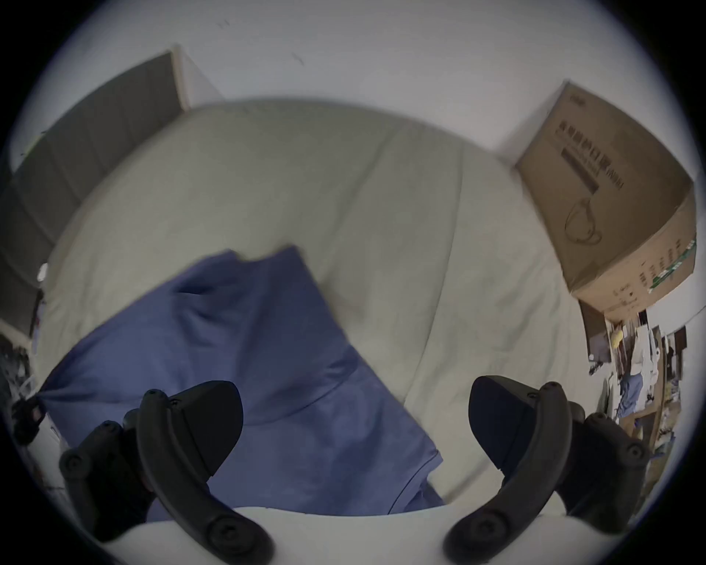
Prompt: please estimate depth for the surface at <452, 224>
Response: around 12.0 inches

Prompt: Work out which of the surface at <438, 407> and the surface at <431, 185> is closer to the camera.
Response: the surface at <438, 407>

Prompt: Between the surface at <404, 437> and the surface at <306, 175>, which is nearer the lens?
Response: the surface at <404, 437>

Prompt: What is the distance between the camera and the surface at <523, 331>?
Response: around 9.6 inches

